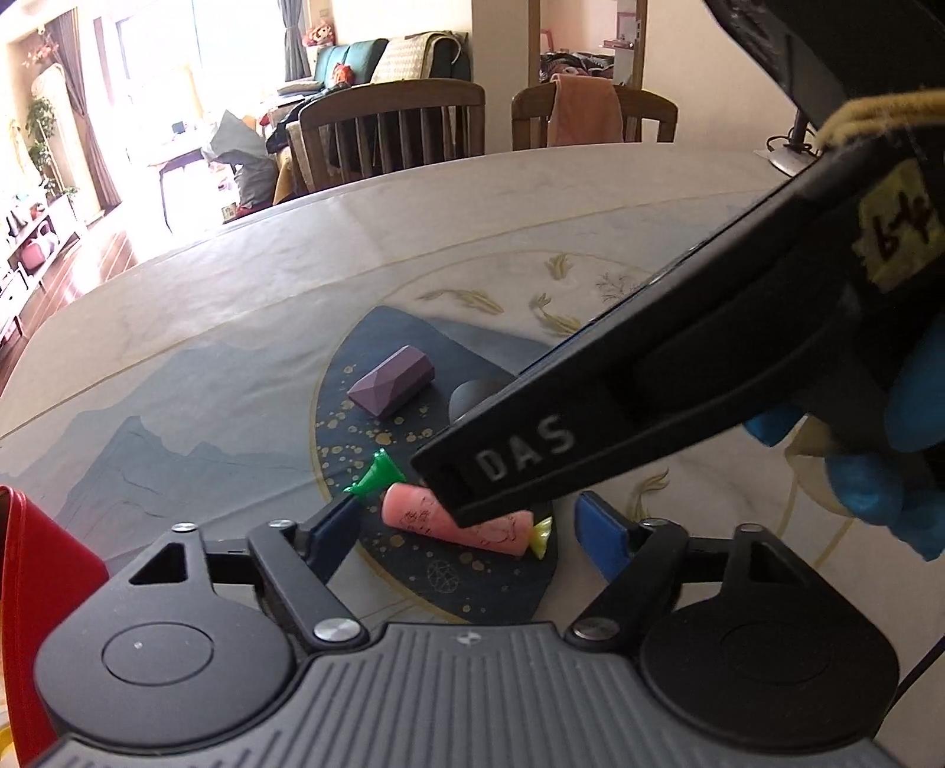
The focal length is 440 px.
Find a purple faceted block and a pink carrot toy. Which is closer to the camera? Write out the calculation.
Purple faceted block: pixel (393, 381), depth ≈ 19.2 cm
Pink carrot toy: pixel (414, 511), depth ≈ 15.0 cm
Depths: 15.0 < 19.2
Closer to the camera: pink carrot toy
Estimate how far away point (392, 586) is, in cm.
14.4
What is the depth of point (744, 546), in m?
0.082
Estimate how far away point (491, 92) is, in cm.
169.2
